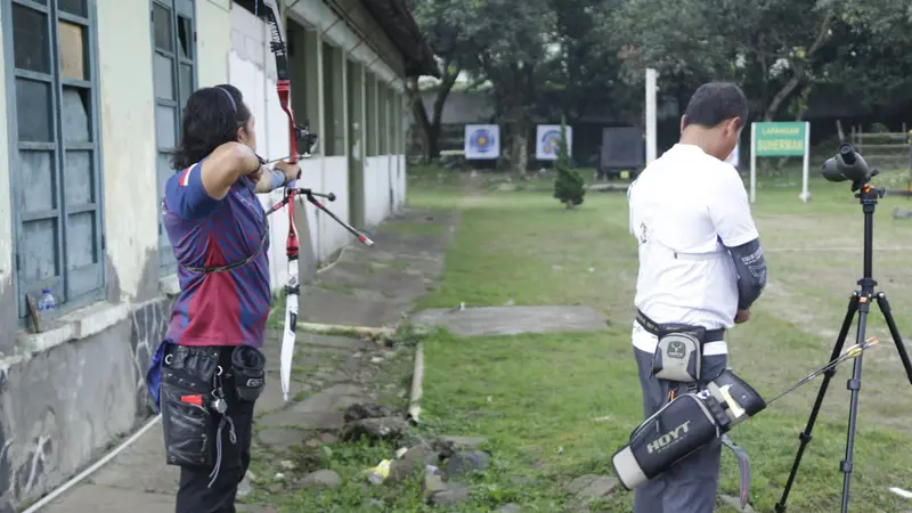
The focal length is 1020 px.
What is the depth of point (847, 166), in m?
4.047
